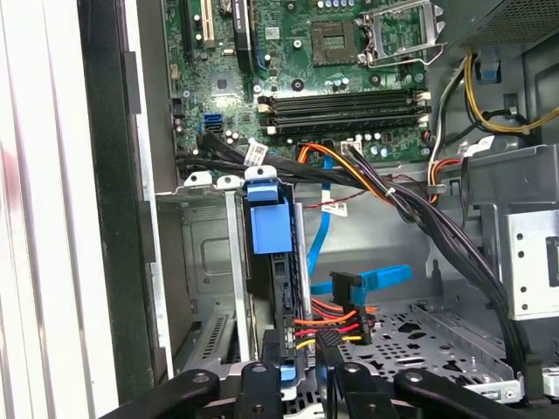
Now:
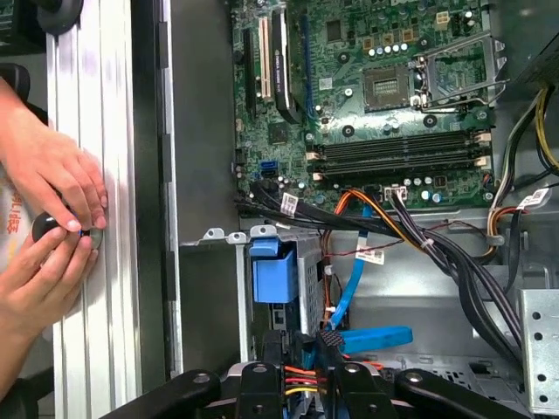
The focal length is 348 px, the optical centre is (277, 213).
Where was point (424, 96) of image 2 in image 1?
[370, 54]
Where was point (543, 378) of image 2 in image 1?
[525, 289]
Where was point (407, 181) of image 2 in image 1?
[358, 136]
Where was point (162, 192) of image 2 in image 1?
[130, 126]
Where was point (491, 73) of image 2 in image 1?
[431, 36]
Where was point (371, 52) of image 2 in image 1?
[320, 4]
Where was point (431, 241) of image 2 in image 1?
[393, 190]
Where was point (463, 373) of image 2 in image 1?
[408, 313]
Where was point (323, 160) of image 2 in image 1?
[274, 114]
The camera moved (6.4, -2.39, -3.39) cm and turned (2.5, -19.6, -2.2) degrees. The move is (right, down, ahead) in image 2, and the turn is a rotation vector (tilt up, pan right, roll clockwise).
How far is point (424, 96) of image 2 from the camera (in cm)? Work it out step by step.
In image 1: (370, 54)
Lens distortion: small
Without the rotation = (370, 54) rotated by (-2.5, 19.6, 2.2) degrees = (520, 53)
Shift in x = 520 - 424 = 96 px
Pixels from centre = 520 - 277 = 243 px
Depth = (focal length * move right - pixels from centre * move ahead) / shift = (348 * 6.4 - 243 * (-3.39)) / 96 = (2227.2 - (-823.77)) / 96 = 3050.97 / 96 = 31.8 cm
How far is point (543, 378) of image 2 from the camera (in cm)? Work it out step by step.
In image 1: (525, 289)
Lens distortion: small
Without the rotation = (525, 289) rotated by (-2.5, 19.6, 2.2) degrees = (776, 358)
Shift in x = 776 - 543 = 233 px
Pixels from centre = 776 - 277 = 499 px
Depth = (focal length * move right - pixels from centre * move ahead) / shift = (348 * 6.4 - 499 * (-3.39)) / 233 = (2227.2 - (-1691.61)) / 233 = 3918.81 / 233 = 16.8 cm
